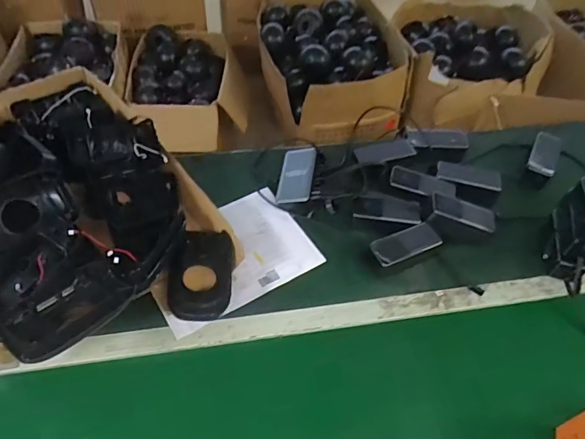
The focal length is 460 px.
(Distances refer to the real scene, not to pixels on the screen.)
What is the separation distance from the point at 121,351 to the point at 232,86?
53.00 inches

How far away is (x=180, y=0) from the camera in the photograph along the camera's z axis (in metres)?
2.02

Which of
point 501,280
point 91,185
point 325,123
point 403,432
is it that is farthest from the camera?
point 325,123

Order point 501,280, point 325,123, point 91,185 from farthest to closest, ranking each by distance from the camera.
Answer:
point 325,123, point 501,280, point 91,185

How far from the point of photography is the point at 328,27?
1919mm

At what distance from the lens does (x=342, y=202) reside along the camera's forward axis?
0.89 meters

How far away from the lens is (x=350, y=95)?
1692 mm

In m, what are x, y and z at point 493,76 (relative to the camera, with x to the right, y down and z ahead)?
(0.805, -0.570, 1.839)

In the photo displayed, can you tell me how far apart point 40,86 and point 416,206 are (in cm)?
76.0

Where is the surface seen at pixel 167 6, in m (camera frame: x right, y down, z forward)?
(-0.544, -0.924, 2.000)

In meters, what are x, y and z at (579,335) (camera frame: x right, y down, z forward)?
(0.504, 0.203, 0.807)

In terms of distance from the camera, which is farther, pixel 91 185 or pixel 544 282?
pixel 544 282

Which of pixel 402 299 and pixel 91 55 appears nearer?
pixel 402 299

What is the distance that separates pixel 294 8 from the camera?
194.6cm

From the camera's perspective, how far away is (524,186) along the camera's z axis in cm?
96.9

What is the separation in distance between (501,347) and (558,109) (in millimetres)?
929

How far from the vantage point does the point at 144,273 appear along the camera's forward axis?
688 millimetres

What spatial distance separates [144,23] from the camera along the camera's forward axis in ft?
6.55

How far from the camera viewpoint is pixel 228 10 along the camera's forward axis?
2.17 m

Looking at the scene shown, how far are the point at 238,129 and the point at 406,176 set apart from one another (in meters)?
1.01

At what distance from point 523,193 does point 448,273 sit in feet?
0.87

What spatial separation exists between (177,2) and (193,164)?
137.7cm
